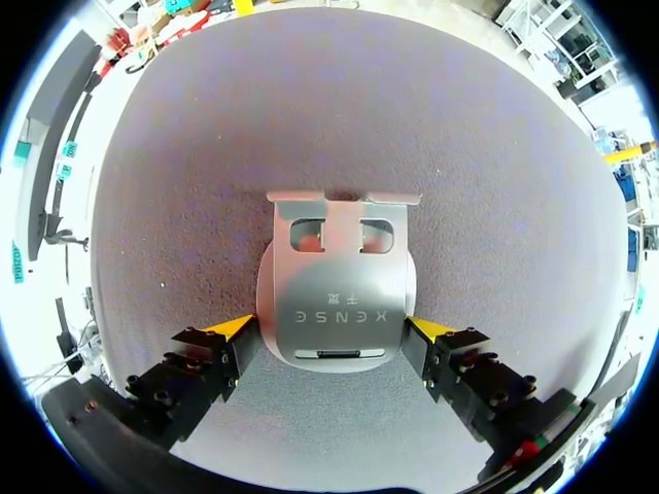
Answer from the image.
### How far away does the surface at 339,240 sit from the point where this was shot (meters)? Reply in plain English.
In camera coordinates, the surface at 339,240 has a depth of 0.091 meters.

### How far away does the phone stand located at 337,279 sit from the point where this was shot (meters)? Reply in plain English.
In camera coordinates, the phone stand located at 337,279 has a depth of 0.091 meters.

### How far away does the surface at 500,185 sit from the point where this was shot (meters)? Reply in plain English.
In camera coordinates, the surface at 500,185 has a depth of 0.113 meters.

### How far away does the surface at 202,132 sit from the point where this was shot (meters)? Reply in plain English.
In camera coordinates, the surface at 202,132 has a depth of 0.107 meters.

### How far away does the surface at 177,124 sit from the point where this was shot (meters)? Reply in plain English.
In camera coordinates, the surface at 177,124 has a depth of 0.106 meters.

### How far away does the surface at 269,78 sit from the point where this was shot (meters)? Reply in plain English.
In camera coordinates, the surface at 269,78 has a depth of 0.109 meters.

